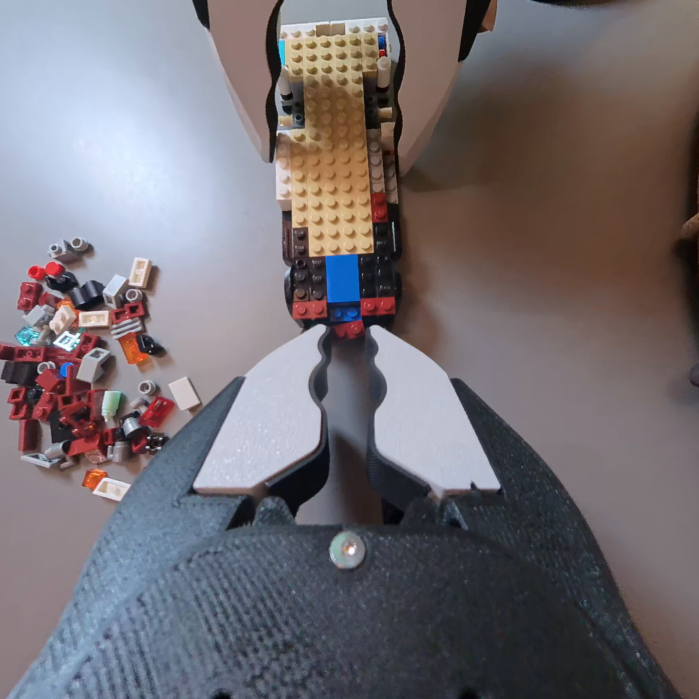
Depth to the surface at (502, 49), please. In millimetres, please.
The depth is 181mm.
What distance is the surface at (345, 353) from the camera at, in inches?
Roughly 6.2in.
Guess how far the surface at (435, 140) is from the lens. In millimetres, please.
About 174mm.
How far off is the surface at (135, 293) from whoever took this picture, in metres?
The surface at (135, 293) sits about 0.164m away.
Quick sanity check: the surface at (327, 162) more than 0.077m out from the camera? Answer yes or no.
Yes.
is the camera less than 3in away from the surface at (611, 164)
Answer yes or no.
No.
